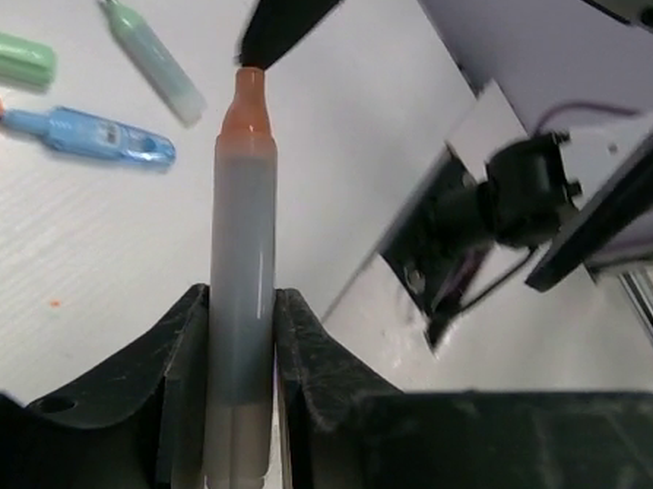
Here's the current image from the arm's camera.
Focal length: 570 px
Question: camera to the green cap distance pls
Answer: 0.33 m.

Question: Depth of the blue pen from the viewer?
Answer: 0.34 m.

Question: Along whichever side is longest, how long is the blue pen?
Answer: 0.11 m.

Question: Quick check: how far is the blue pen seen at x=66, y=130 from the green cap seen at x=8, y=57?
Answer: 0.05 m.

